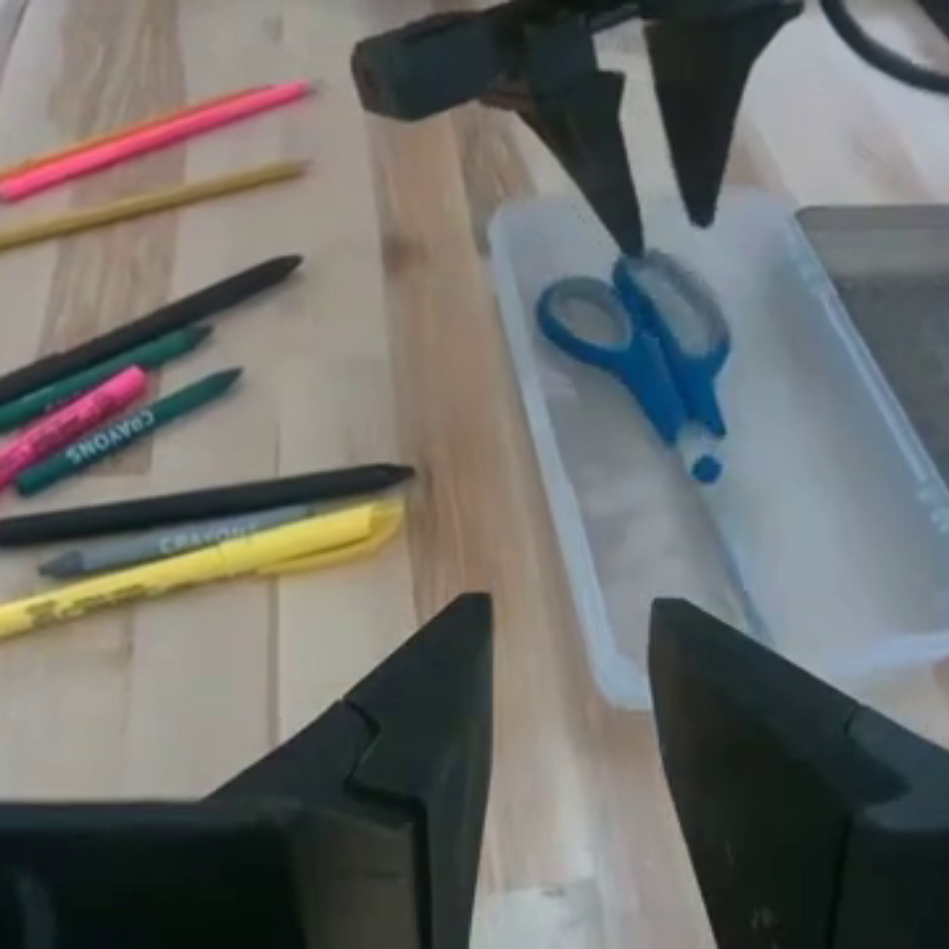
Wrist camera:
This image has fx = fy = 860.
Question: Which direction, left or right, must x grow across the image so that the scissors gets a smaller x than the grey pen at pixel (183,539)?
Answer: Left.

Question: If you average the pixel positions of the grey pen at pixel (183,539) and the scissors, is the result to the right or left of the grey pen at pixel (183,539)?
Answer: Right.

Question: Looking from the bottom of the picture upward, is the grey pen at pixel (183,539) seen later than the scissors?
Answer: No.

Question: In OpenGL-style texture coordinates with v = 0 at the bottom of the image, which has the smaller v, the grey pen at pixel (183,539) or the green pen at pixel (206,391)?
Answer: The grey pen.

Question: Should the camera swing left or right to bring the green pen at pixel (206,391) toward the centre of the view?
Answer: Left.

